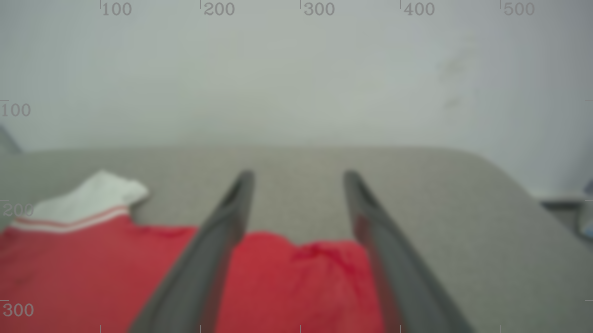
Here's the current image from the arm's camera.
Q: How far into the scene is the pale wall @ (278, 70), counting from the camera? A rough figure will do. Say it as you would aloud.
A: five hundred forty-seven millimetres
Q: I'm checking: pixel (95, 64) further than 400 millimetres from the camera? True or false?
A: true
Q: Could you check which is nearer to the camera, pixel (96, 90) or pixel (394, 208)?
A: pixel (394, 208)
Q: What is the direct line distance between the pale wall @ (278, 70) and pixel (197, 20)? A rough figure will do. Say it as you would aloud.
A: two hundred eight millimetres
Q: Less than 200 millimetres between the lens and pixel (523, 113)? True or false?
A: false
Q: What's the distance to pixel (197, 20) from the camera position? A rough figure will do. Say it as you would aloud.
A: five hundred four millimetres
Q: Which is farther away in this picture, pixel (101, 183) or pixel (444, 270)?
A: pixel (101, 183)
